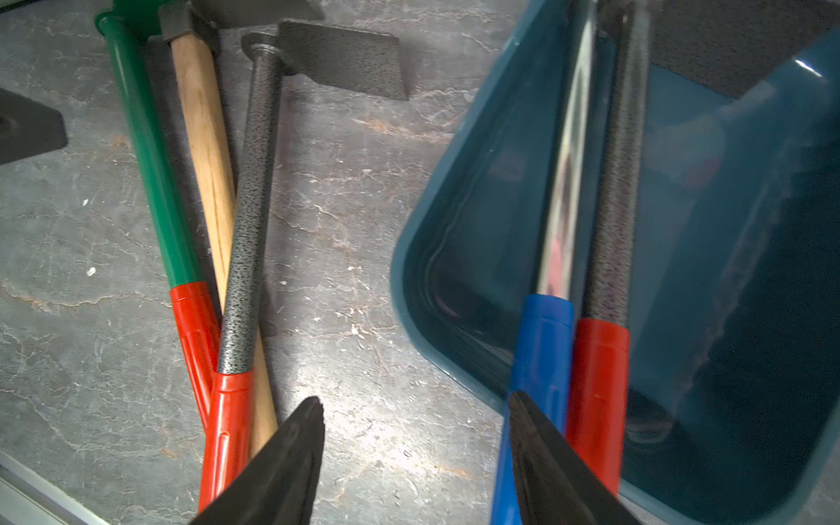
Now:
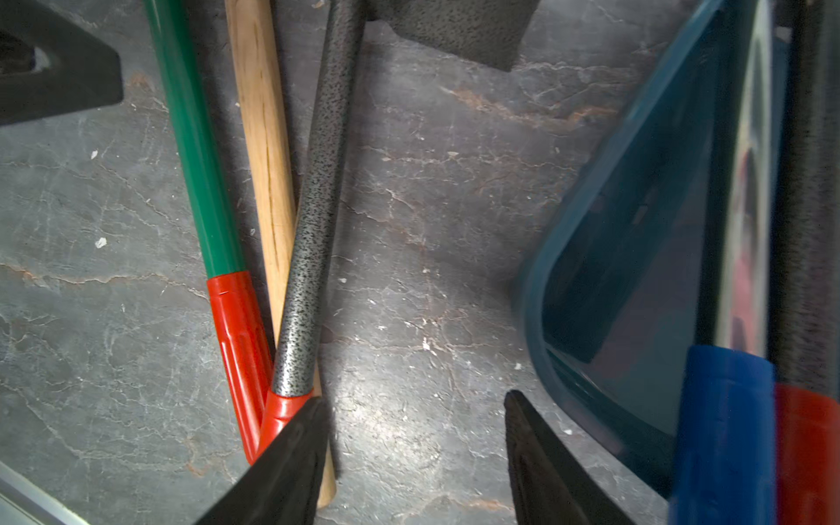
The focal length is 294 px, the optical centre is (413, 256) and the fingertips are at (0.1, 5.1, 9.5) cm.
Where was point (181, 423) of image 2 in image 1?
[157, 414]
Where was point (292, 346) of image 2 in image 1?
[230, 333]
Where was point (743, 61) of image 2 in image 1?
[571, 76]
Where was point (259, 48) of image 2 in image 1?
[203, 105]
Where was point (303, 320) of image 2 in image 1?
[238, 311]
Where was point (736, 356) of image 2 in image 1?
[546, 299]
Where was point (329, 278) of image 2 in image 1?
[271, 281]
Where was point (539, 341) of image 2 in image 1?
[403, 308]
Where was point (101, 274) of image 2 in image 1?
[91, 297]
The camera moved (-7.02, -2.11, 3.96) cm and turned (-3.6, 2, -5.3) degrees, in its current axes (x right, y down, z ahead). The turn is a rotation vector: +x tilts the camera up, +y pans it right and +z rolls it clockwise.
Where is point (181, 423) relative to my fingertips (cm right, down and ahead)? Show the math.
In image 1: (157, 414)
Lens distortion: small
With the camera's turn undone = (157, 414) rotated by (3.6, -2, 5.3) degrees = (133, 371)
Disparity in y = 371 − 423 = -52 px
Pixels from centre = 371 − 256 = 115 px
Depth = (focal length × move down − pixels from centre × move ahead) / disparity = (294 × (-2.11) − 115 × 3.96) / (-52) = (-620.34 − 455.4) / (-52) = -1075.74 / (-52) = 20.7 cm
Right of the camera ≈ -16.4 cm
Down from the camera ≈ 10.9 cm
Offset = (right, down, depth) − fingertips = (-16.4, 10.9, 20.7) − (0.1, 5.1, 9.5) = (-16.5, 5.8, 11.2) cm
Would the fingertips close on that exact spot? no
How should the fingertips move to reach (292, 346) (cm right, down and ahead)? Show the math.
In image 1: (230, 333)
Lens distortion: small
With the camera's turn undone = (230, 333) rotated by (3.6, -2, 5.3) degrees = (212, 297)
Disparity in x = 212 − 292 = -80 px
Pixels from centre = 212 − 413 = -201 px
Depth = (focal length × move right − pixels from centre × move ahead) / disparity = (294 × (-7.02) − (-201) × 3.96) / (-80) = (-2063.88 − (-795.96)) / (-80) = -1267.92 / (-80) = 15.8 cm
Right of the camera ≈ -6.5 cm
Down from the camera ≈ 4.5 cm
Offset = (right, down, depth) − fingertips = (-6.5, 4.5, 15.8) − (0.1, 5.1, 9.5) = (-6.6, -0.6, 6.3) cm
Would the fingertips close on that exact spot? no
